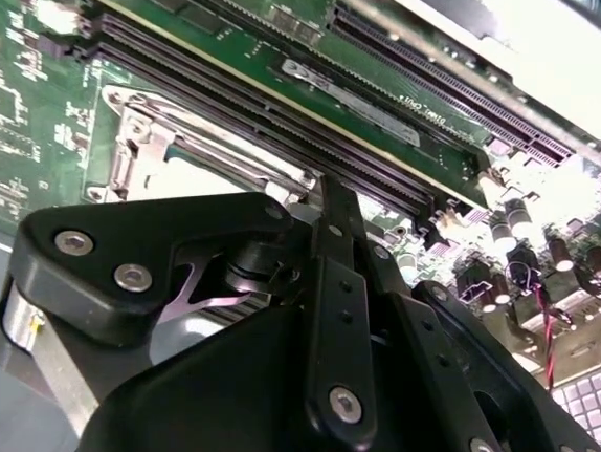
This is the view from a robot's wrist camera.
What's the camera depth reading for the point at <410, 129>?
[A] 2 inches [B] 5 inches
[B] 5 inches
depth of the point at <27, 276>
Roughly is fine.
3 inches
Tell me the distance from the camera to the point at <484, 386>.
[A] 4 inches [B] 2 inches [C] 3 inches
[A] 4 inches
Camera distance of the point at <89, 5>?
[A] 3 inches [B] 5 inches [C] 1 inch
[B] 5 inches
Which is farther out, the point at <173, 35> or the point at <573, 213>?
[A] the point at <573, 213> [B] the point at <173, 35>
[A] the point at <573, 213>
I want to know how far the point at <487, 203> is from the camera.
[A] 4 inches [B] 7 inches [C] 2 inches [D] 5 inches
[D] 5 inches
